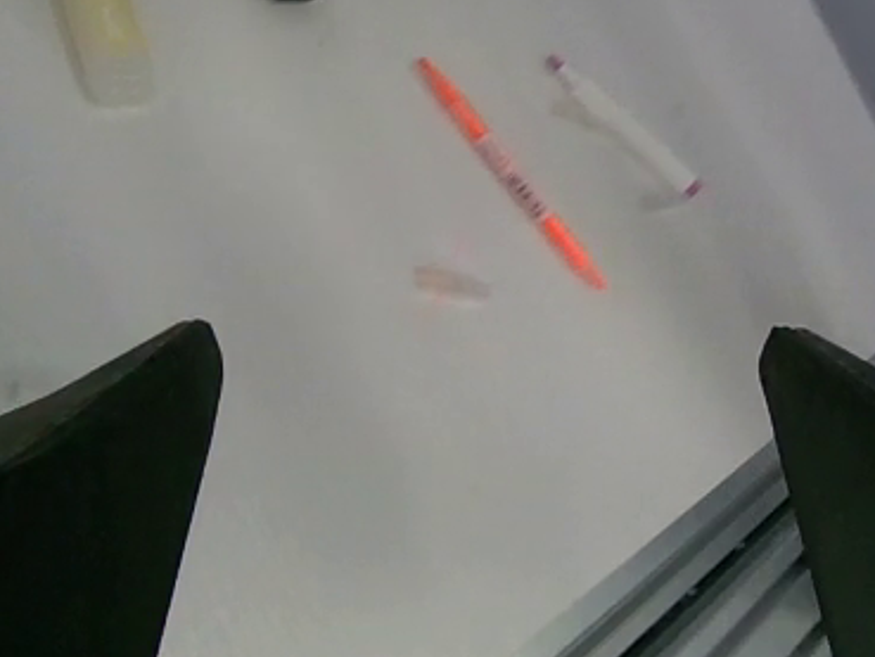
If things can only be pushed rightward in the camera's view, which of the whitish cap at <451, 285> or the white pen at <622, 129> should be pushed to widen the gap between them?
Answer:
the white pen
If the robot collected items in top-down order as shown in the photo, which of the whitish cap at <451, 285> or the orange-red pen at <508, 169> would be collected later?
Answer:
the whitish cap
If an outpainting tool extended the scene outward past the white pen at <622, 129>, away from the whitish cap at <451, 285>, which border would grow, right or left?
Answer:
right
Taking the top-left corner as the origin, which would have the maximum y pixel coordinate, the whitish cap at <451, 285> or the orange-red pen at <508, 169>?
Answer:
the whitish cap
